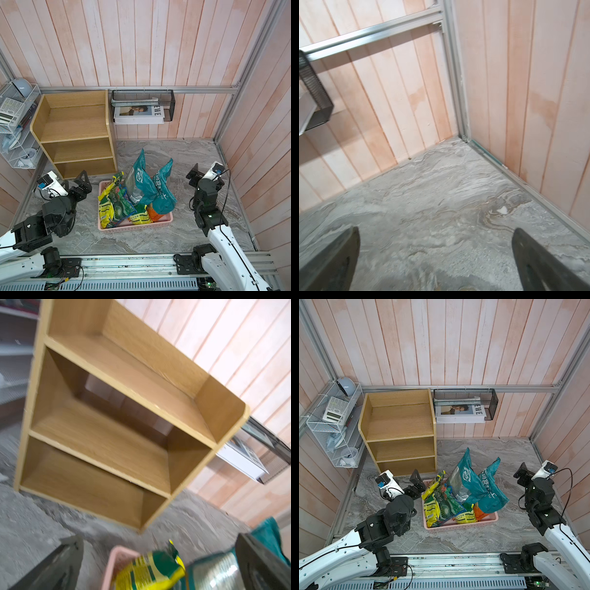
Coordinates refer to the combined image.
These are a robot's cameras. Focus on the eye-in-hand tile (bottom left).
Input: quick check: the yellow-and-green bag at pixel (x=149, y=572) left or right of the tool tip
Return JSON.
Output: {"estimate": "left"}
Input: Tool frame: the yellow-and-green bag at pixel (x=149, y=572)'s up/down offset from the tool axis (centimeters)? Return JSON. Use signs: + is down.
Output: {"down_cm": 21.4}
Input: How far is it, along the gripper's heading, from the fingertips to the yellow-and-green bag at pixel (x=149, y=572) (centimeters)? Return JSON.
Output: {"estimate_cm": 9.5}
